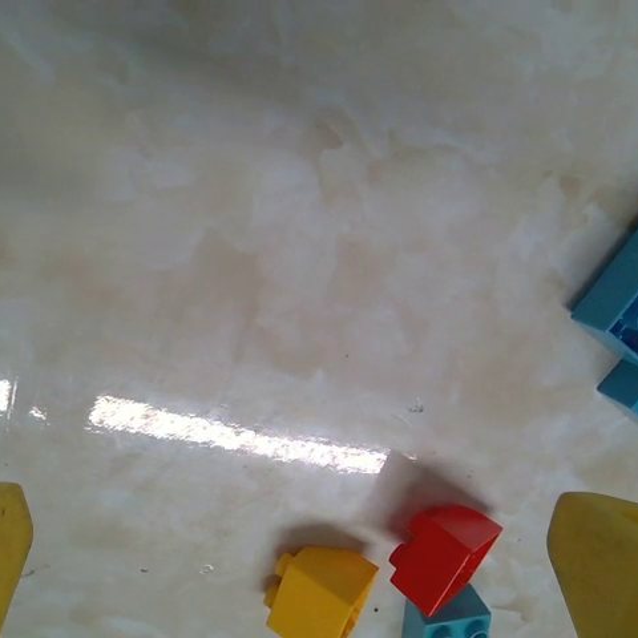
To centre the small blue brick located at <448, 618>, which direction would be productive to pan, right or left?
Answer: Right.
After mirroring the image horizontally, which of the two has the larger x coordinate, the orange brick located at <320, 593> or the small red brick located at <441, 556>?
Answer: The orange brick.
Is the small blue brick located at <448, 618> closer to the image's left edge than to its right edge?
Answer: No.
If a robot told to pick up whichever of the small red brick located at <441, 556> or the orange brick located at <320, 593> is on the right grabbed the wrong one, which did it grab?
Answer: The orange brick.
